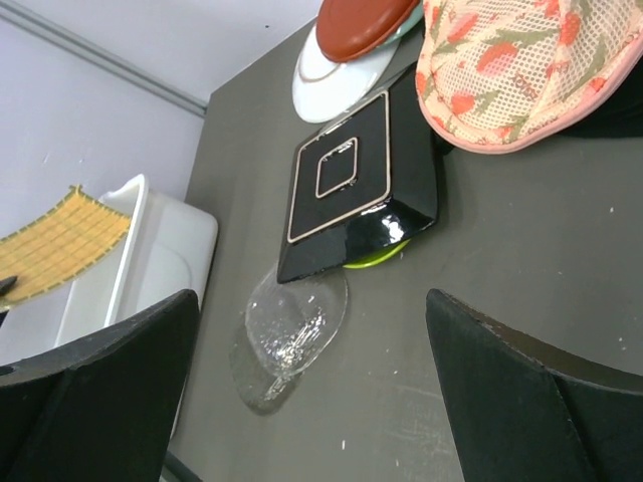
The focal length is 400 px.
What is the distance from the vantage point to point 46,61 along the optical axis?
74.8 centimetres

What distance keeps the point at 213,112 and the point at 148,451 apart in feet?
2.76

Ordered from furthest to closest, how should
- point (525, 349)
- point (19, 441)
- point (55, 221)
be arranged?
point (55, 221)
point (525, 349)
point (19, 441)

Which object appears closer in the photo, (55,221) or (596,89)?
(596,89)

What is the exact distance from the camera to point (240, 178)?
66.8 centimetres

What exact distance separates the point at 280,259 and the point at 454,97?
0.25m

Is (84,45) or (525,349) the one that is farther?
(84,45)

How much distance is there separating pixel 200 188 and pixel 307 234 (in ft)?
1.48

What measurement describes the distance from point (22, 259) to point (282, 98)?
47.0cm

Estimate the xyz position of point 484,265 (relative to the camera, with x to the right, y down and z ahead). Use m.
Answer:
(0.130, 0.017, 0.311)

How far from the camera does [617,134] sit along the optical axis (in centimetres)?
26.1

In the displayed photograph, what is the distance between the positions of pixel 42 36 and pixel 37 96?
114 millimetres

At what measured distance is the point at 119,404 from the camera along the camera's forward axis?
8.9 centimetres

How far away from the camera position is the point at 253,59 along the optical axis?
756 mm

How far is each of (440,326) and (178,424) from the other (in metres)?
0.60

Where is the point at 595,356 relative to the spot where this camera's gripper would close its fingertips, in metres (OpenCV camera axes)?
(0.175, 0.050, 0.094)

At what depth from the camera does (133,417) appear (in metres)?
0.10

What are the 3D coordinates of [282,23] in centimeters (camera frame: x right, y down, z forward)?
(-6.4, -36.9, 65.4)

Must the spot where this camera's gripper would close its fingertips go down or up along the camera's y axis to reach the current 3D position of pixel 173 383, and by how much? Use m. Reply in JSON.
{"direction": "down", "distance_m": 0.023}

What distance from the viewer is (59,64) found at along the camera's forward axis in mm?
761

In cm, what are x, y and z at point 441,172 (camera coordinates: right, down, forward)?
(11.2, -6.7, 36.5)

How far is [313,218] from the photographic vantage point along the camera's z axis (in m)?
0.42

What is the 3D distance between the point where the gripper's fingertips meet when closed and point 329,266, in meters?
0.25

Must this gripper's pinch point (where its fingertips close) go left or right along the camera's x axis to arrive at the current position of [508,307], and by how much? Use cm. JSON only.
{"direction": "right", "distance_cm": 14.2}

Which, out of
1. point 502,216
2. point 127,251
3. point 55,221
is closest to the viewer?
point 502,216

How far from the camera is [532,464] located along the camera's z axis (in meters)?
0.08

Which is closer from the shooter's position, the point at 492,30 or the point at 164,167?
the point at 492,30
